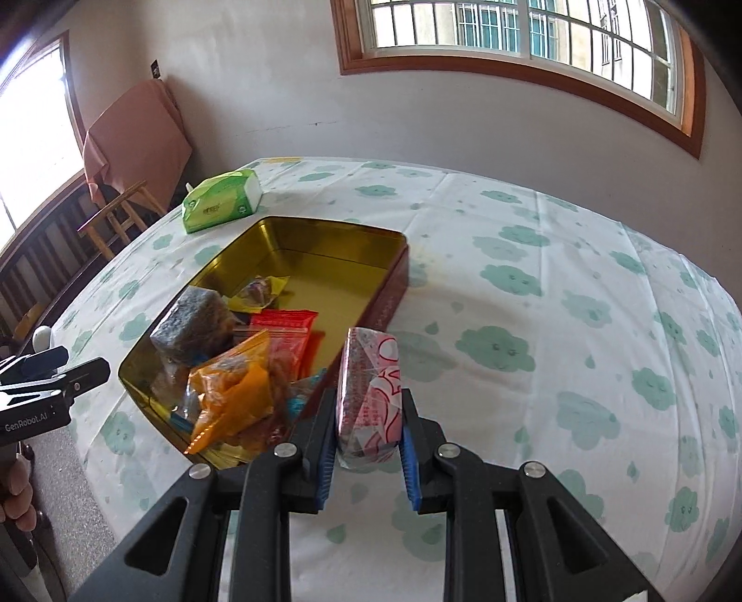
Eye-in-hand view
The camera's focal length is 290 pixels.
Do you know how wide the pink snack packet located at (370,391) is in centimeters?
Answer: My estimate is 2.3 centimetres.
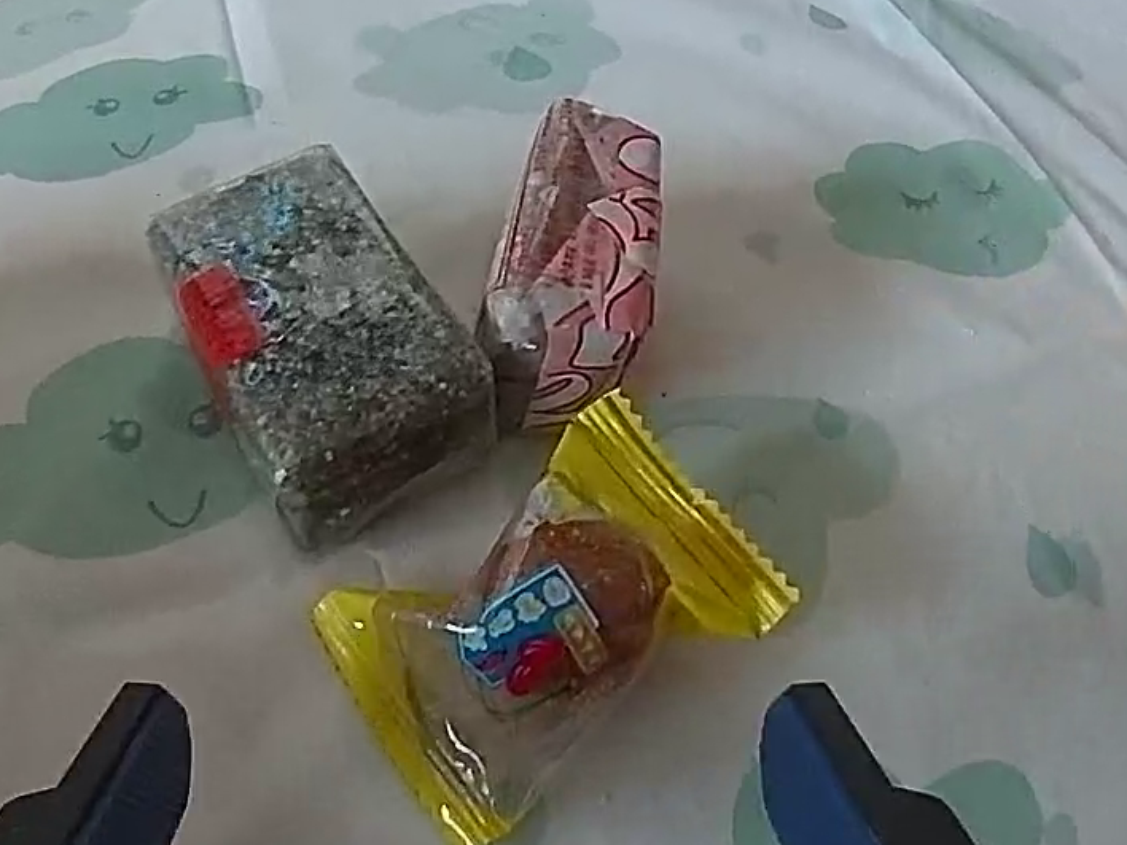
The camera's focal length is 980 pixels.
Do you know how wide the pink wrapped snack located at (584,255) is in centimeters?
Answer: My estimate is 2.5 centimetres.
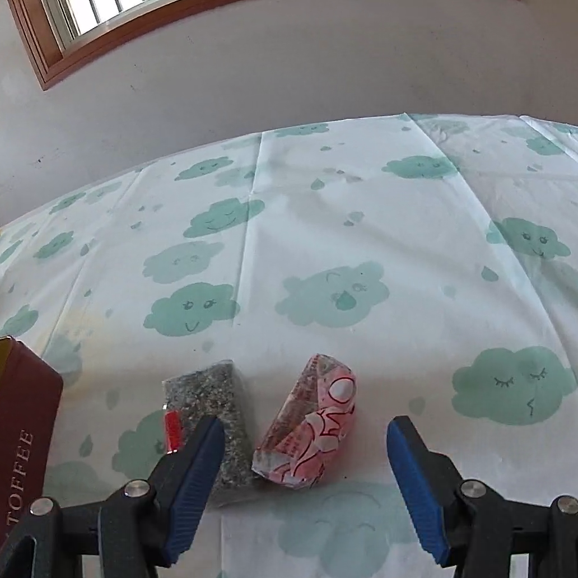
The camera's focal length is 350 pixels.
Do you know how wide the pink-wrapped snack located at (311,435) is in centimeters?
Answer: My estimate is 2.6 centimetres.
